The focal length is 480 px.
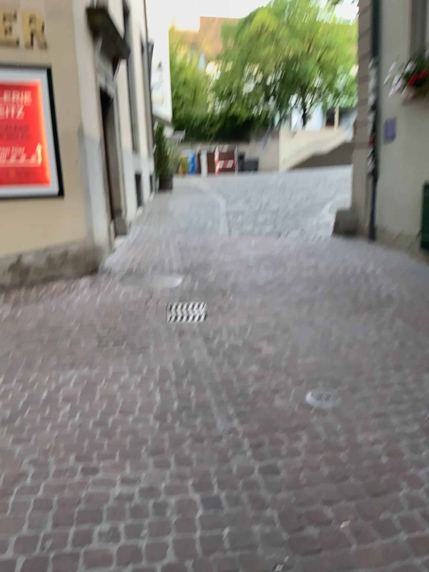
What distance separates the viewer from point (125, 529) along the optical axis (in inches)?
73.8

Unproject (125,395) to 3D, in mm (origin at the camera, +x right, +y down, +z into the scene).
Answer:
(-552, 680, 2930)

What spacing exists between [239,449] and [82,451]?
0.77 metres

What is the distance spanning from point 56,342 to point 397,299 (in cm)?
313

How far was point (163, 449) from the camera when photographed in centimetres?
239

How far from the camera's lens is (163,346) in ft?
12.2

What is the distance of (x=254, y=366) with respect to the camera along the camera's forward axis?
3332 millimetres

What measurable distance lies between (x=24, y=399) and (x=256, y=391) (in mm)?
1401

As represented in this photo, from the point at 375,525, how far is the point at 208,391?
1323 mm

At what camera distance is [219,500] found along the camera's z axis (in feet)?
6.70

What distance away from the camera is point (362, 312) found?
4281 mm

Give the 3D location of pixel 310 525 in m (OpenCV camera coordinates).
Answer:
(0.38, 0.96, 1.91)

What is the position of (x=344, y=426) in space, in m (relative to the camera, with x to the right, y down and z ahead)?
(0.69, 0.76, 2.56)

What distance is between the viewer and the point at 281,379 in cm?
312

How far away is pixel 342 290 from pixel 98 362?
8.72 ft

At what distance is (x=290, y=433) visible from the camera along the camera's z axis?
2.52m

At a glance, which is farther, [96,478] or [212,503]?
[96,478]

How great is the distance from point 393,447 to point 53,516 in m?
1.60

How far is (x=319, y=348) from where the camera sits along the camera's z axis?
358 cm
